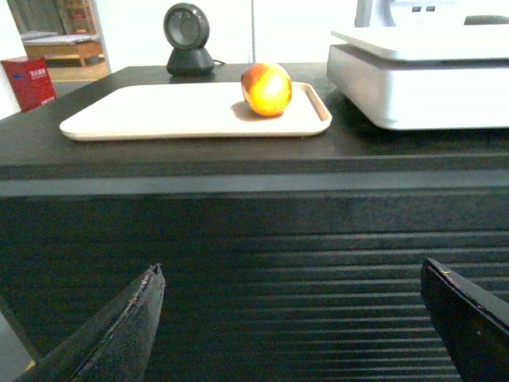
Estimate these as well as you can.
Query: Hey, the gripper's getting a bit close to the scale at <422, 95> — which way should it scoot sideways to line up?
Result: right
Query: one word, left or right: which side of the scale at <422, 95> is the mango on in the picture?
Result: left
